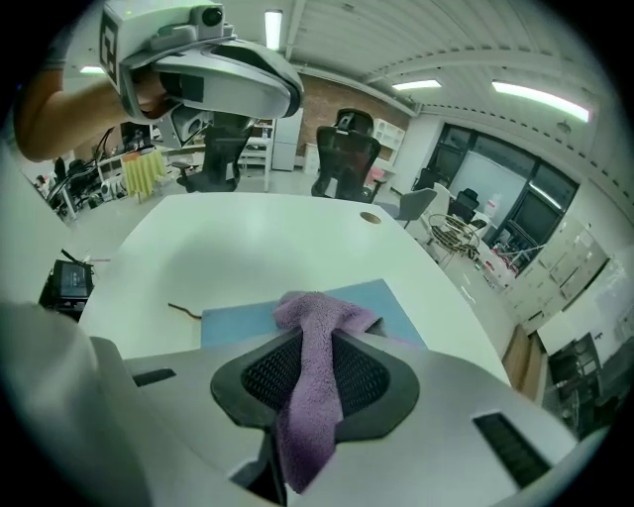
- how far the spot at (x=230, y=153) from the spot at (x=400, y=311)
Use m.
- 1.587 meters
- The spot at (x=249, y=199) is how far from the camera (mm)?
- 302 millimeters
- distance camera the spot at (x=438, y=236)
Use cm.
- 114.9 centimeters
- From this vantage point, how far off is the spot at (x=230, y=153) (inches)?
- 41.8 inches
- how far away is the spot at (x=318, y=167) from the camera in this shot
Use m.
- 3.476 meters
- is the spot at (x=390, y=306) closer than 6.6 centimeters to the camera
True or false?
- False
